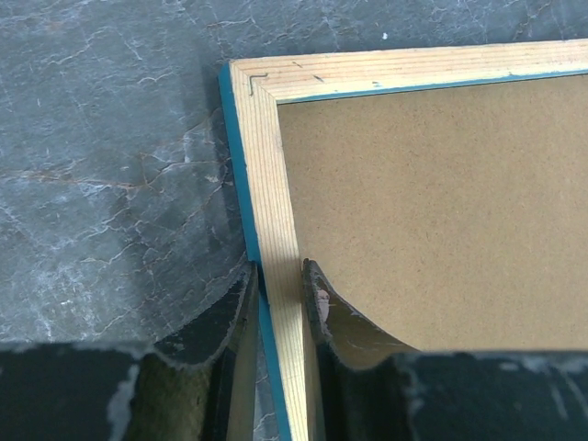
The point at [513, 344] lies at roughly 0.196 m from the camera.
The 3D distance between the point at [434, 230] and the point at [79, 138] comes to 0.145 m.
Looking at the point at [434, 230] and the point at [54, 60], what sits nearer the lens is the point at [54, 60].
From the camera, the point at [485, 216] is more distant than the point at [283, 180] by 0.045 m.
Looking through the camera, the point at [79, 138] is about 0.133 m away.
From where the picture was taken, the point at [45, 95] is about 0.128 m away.
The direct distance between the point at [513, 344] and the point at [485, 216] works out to 0.067 m.
